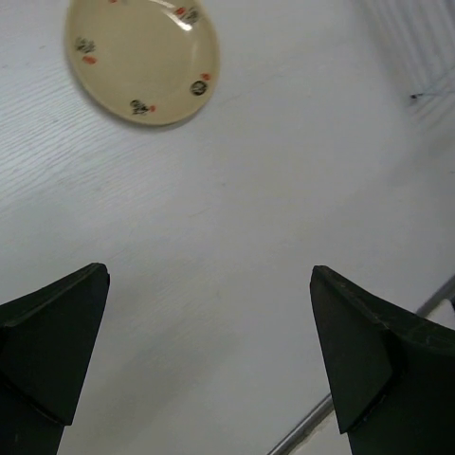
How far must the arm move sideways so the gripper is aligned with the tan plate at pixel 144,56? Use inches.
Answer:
2.9 in to the left
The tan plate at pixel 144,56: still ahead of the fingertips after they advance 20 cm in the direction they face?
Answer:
Yes
